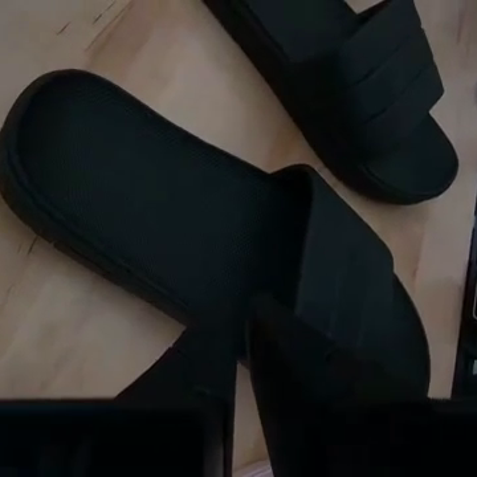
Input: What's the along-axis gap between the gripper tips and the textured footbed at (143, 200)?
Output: That'd be 10.4 cm.
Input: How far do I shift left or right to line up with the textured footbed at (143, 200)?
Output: About 3.8 cm left, I think.
